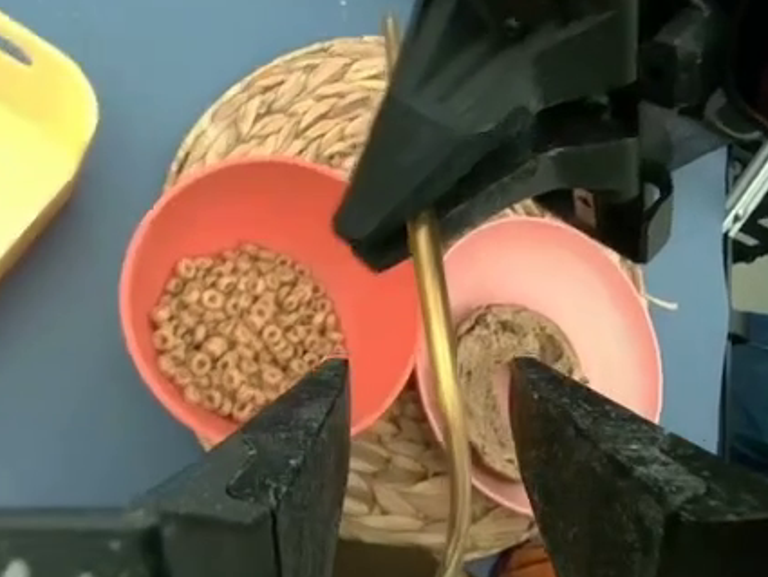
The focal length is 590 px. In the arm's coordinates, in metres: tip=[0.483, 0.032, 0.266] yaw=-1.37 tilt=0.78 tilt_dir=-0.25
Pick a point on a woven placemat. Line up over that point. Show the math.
Woven placemat: at (299, 111)
Spot straight below the gripper: (232, 455)
Gap right in the picture: about 0.022 m
Gap up in the picture: about 0.223 m
Picture right, in the arm's axes = (cos(yaw), sin(yaw)) = (cos(-1.37), sin(-1.37)) = (0.199, -0.980)
Picture up, in the arm's axes = (-sin(yaw), cos(yaw)) = (0.980, 0.199)
Move = gap right * picture right + gap up * picture up = 0.022 * (0.199, -0.980) + 0.223 * (0.980, 0.199) = (0.223, 0.023) m
Goal = tip + move = (0.483, 0.032) + (0.223, 0.023) = (0.706, 0.055) m
Distance to move = sqrt(0.223^2 + 0.023^2) = 0.224 m
Lined up before the move (within 0.02 m)? 0.224 >= 0.02, so no
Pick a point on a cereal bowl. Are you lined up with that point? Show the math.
Cereal bowl: at (259, 201)
Spot straight below the gripper: (232, 455)
Gap right in the picture: about -0.006 m (as if seen from straight overhead; perspective puts the point's pixel right of the landing spot)
Gap up in the picture: about 0.131 m
Picture right, in the arm's axes = (cos(yaw), sin(yaw)) = (cos(-1.37), sin(-1.37)) = (0.199, -0.980)
Picture up, in the arm's axes = (-sin(yaw), cos(yaw)) = (0.980, 0.199)
Move = gap right * picture right + gap up * picture up = -0.006 * (0.199, -0.980) + 0.131 * (0.980, 0.199) = (0.127, 0.032) m
Goal = tip + move = (0.483, 0.032) + (0.127, 0.032) = (0.610, 0.064) m
Distance to move = sqrt(0.127^2 + 0.032^2) = 0.131 m
Lined up (within 0.02 m)? 0.131 >= 0.02, so no
